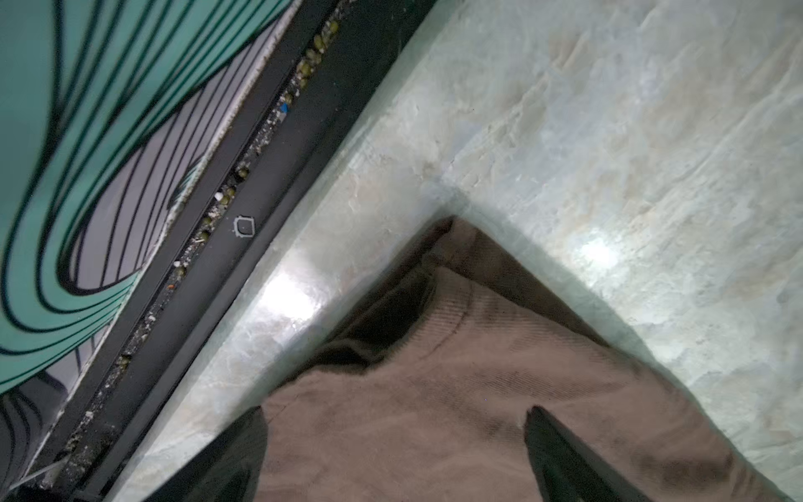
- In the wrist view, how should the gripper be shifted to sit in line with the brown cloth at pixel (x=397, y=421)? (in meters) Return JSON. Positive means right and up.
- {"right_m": 0.002, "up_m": -0.062}
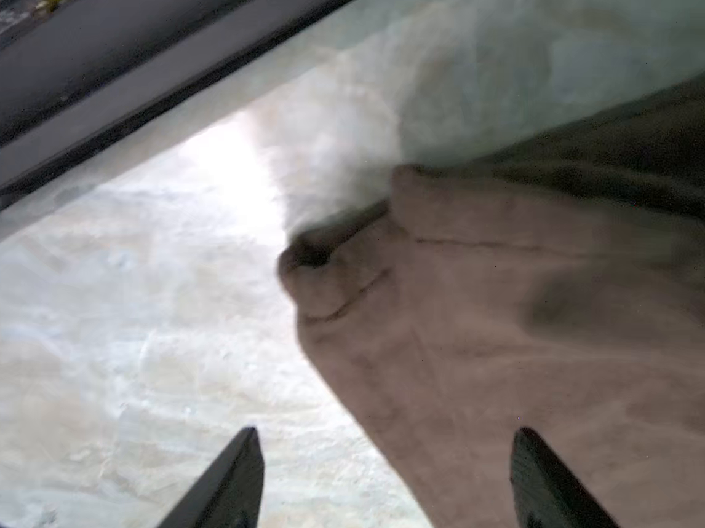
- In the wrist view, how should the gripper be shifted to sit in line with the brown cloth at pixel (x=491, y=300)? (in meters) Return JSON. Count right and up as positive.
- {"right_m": 0.028, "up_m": 0.020}
